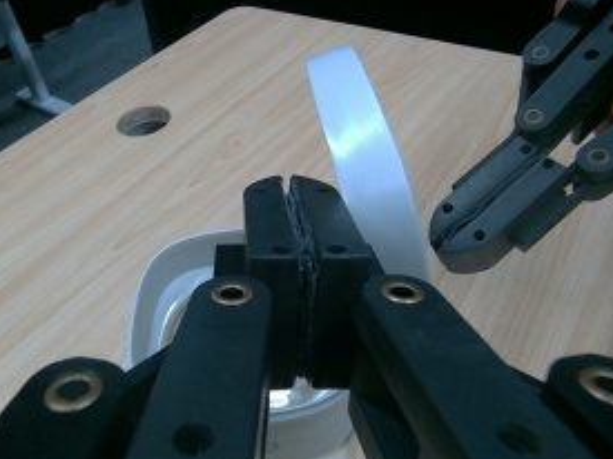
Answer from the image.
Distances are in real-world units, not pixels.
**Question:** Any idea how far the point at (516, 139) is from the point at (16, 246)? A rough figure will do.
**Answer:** 316 millimeters

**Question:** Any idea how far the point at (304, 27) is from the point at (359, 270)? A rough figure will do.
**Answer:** 505 millimeters

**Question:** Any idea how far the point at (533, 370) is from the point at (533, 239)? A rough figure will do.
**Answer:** 133 millimeters

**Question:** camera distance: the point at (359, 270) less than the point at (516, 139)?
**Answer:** yes

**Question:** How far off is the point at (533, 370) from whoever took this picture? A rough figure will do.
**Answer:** 255 millimeters

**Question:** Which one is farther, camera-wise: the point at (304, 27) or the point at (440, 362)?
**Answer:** the point at (304, 27)

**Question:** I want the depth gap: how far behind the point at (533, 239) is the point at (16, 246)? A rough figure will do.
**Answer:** 167 millimeters

